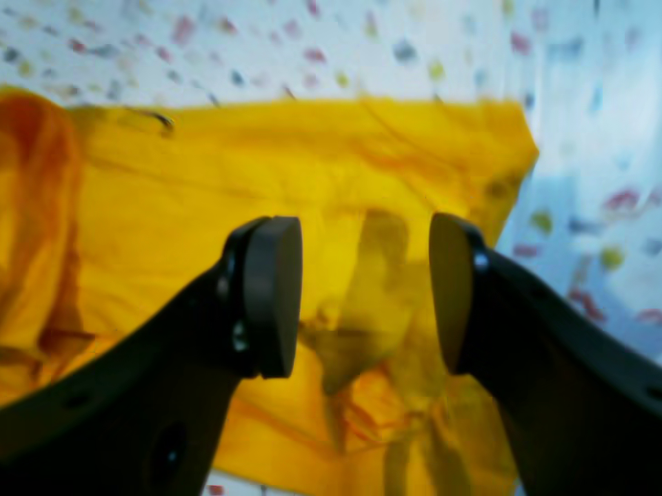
Q: Please report the distance between the lens and the cloth at (195, 178). Reply in plain English.
A: Somewhere near 23.1 cm.
Q: Depth of the spot at pixel (464, 160) from the viewer? Reply in plain English.
A: The spot at pixel (464, 160) sits about 19.5 cm away.
Q: How far is the spot at pixel (283, 174) from me, looking through this camera? Reply in plain English.
A: That's 22.2 cm.
Q: Need depth of the spot at pixel (20, 202) from the camera. Reply in plain English.
A: The depth is 25.6 cm.
Q: Guess how far the spot at pixel (4, 140) is from the lens. Reply in plain English.
A: Estimated at 26.1 cm.
Q: Estimate the distance between the camera and the spot at pixel (20, 47). Reply in plain English.
A: I'd estimate 32.0 cm.
Q: distance from the spot at pixel (391, 145) to the cloth at (195, 178)? Reply in plain English.
A: Just about 11.7 cm.
Q: Determine whether the spot at pixel (400, 421) is located at a distance greater than 30 cm from the camera.
A: no
